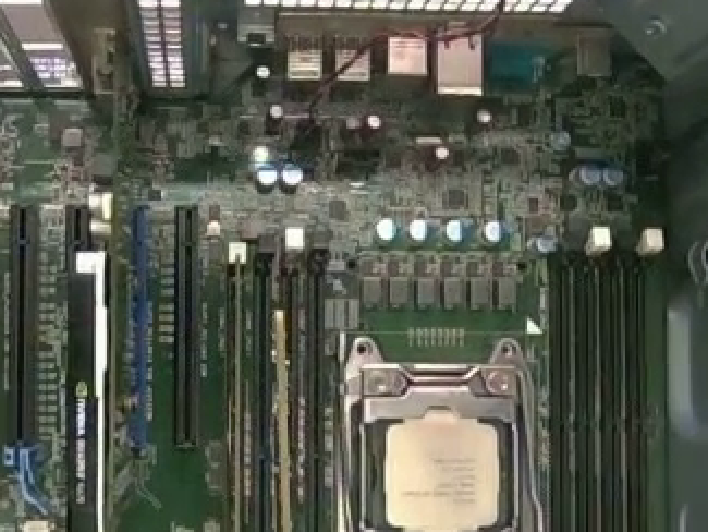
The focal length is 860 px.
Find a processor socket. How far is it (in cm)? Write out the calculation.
Pixel: (436, 465)
Endpoints: (336, 473), (532, 470)
Apparent size = √((532 - 336)² + (473 - 470)²) = 196 px
Real size ≈ 7.5 cm
Distance = focal length · real size / apparent size = 860 · 7.5 / 196 = 32.9 cm
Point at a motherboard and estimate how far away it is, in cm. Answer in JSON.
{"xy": [203, 373], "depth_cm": 32.8}
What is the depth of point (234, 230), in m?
0.33
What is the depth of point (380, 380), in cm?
32.6
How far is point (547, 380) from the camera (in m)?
0.33
